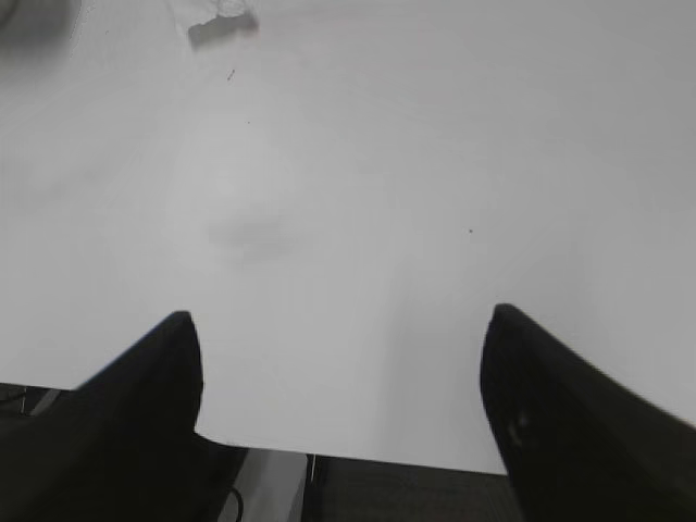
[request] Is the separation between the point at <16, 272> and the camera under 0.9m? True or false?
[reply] true
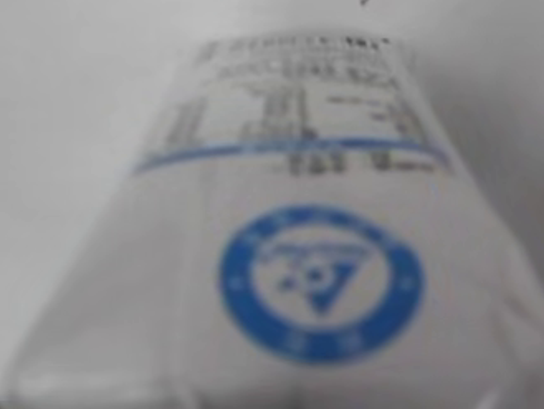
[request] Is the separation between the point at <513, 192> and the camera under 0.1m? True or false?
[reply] false
